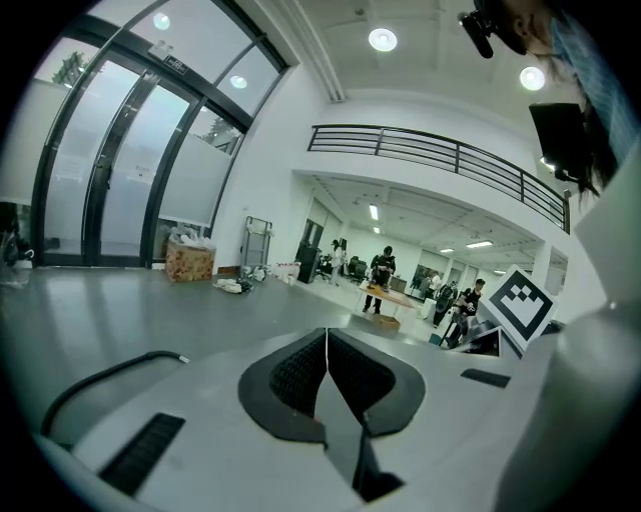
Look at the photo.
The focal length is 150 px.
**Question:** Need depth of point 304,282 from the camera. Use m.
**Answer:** 4.432 m

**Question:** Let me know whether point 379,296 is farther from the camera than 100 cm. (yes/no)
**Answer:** yes

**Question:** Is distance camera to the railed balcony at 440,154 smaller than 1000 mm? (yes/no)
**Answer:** no

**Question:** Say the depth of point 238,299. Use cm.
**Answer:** 178.0 cm

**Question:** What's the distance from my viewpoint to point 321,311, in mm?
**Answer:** 2271 mm

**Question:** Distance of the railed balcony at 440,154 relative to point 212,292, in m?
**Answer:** 4.280 m

